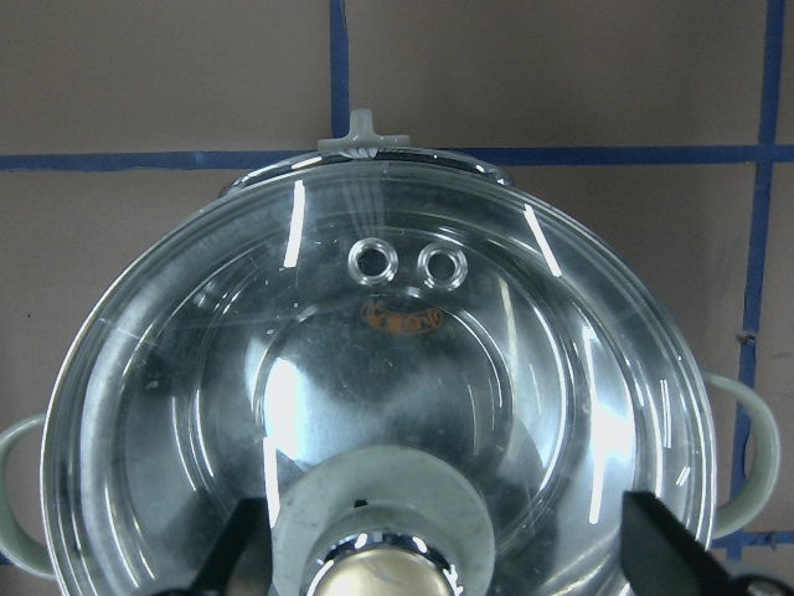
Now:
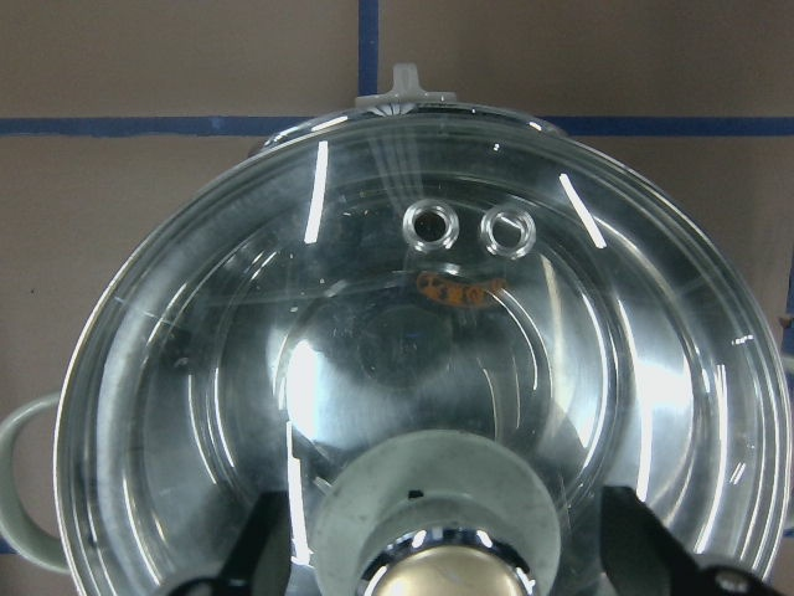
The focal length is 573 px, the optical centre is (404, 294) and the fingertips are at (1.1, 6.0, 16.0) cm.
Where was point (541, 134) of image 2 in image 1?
[477, 177]
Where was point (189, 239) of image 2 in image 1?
[161, 273]
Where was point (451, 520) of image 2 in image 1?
[385, 526]
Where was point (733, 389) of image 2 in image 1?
[665, 407]
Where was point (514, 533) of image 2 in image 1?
[450, 538]
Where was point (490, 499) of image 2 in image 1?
[429, 508]
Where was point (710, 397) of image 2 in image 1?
[645, 415]
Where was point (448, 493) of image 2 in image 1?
[390, 502]
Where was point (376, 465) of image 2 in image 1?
[325, 476]
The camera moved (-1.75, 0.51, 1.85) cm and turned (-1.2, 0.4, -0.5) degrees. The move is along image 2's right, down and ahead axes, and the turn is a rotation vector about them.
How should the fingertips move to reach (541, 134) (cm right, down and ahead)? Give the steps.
In image 1: (477, 177)
Lens distortion: small
With the camera's turn undone = (477, 177) rotated by (1.2, -0.4, 0.5) degrees = (474, 165)
Parallax in x = 474 - 541 = -67 px
Pixels from centre = 474 - 404 = 70 px
Depth = (focal length * move right - pixels from centre * move ahead) / parallax = (573 * (-1.75) - 70 * 1.85) / (-67) = (-1002.75 - 129.5) / (-67) = -1132.25 / (-67) = 16.9 cm
Right of the camera = (x - centre x) * depth / focal length = (541 - 404) * 16.9 / 573 = 4.0 cm
Down from the camera = (y - centre y) * depth / focal length = (134 - 294) * 16.9 / 573 = -4.7 cm
From the fingertips = (right, down, depth) - fingertips = (4.0, -4.7, 16.9) - (1.1, 6.0, 16.0) = (2.9, -10.7, 0.9) cm
Is that point where the fingertips would close? no
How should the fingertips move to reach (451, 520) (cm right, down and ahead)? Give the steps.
In image 1: (385, 526)
Lens distortion: small
With the camera's turn undone = (385, 526) rotated by (1.2, -0.4, 0.5) degrees = (379, 512)
Parallax in x = 379 - 451 = -72 px
Pixels from centre = 379 - 404 = -25 px
Depth = (focal length * move right - pixels from centre * move ahead) / parallax = (573 * (-1.75) - (-25) * 1.85) / (-72) = (-1002.75 - (-46.25)) / (-72) = -956.5 / (-72) = 13.3 cm
Right of the camera = (x - centre x) * depth / focal length = (451 - 404) * 13.3 / 573 = 1.1 cm
Down from the camera = (y - centre y) * depth / focal length = (520 - 294) * 13.3 / 573 = 5.2 cm
From the fingertips = (right, down, depth) - fingertips = (1.1, 5.2, 13.3) - (1.1, 6.0, 16.0) = (0.0, -0.8, -2.7) cm
Is that point where the fingertips would close? maybe
